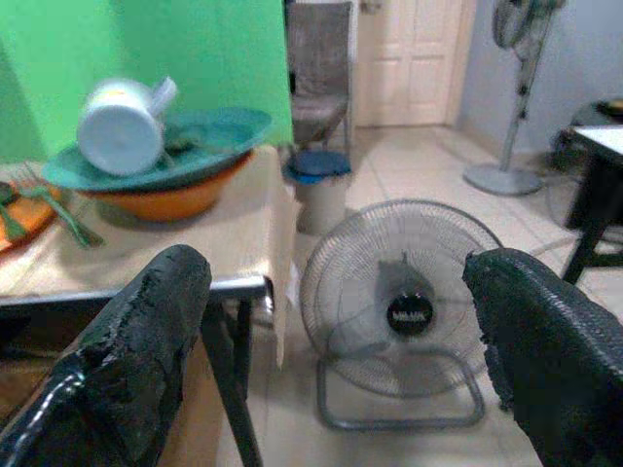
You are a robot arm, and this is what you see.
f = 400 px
The depth of the surface at (138, 309) is 6.9 cm.
In this image, the depth of the surface at (569, 389) is roughly 6.5 cm.
From where the picture was taken, the surface at (354, 283) is about 77.9 cm away.
The z-distance from the camera to the surface at (577, 371) is 6.3 cm.
The straight-line distance between the surface at (583, 249) and the surface at (187, 64) is 68.8 cm.
Straight-line distance, the surface at (577, 371) to the surface at (354, 283): 72.2 cm.
The depth of the surface at (120, 270) is 35.4 cm.
Along the camera's viewing axis, the surface at (187, 64) is 52.4 cm out.
